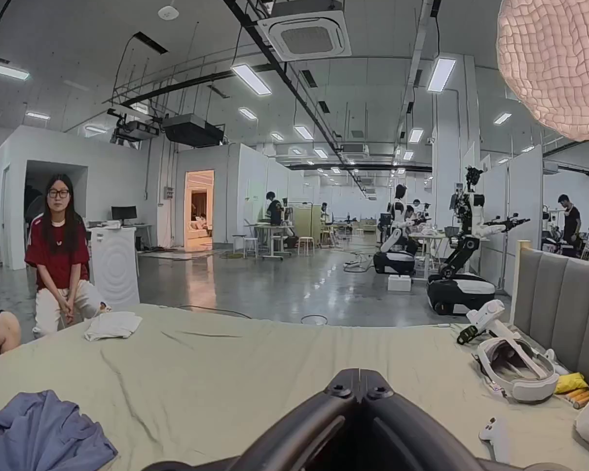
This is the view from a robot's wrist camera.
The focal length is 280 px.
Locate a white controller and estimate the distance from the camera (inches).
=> (496, 432), 13.7 inches
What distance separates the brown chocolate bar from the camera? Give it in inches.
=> I can't answer that: there isn't a brown chocolate bar in the photo.
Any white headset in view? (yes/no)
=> yes
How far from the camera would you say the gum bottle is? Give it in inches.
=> I don't see the gum bottle anywhere in the frame.
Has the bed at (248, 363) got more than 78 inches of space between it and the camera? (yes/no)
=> no
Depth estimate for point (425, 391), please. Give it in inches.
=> 23.0 inches
